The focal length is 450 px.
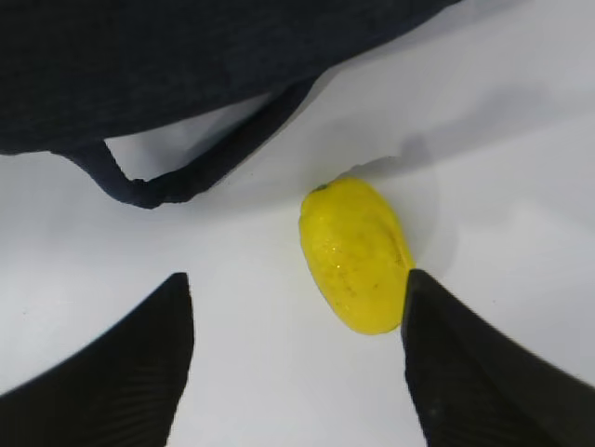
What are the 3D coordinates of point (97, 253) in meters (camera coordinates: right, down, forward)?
(-0.108, 0.025, 0.244)

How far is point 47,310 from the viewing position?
0.811 ft

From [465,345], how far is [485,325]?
1.1 centimetres

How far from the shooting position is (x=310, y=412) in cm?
24.4

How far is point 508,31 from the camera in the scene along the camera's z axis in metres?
0.229

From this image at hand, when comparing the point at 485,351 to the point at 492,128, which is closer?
the point at 485,351

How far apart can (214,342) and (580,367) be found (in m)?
0.190

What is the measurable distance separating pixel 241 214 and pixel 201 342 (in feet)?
0.236

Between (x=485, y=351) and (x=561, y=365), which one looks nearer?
(x=485, y=351)

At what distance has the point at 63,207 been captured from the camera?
244 millimetres

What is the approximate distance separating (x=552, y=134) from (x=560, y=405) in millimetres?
200

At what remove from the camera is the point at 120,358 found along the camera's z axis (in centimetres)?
8.0

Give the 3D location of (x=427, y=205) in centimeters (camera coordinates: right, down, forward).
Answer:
(6.5, -0.1, 23.4)

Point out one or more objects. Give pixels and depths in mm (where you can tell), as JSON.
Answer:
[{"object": "lemon", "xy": [355, 256], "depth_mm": 190}, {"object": "navy lunch bag", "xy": [168, 65]}, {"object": "white worktop", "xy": [233, 280], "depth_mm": 242}]

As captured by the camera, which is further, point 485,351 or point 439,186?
point 439,186

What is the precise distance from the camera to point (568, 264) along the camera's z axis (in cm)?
23.4

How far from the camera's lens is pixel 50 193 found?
24.4 cm

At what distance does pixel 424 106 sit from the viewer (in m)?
0.231
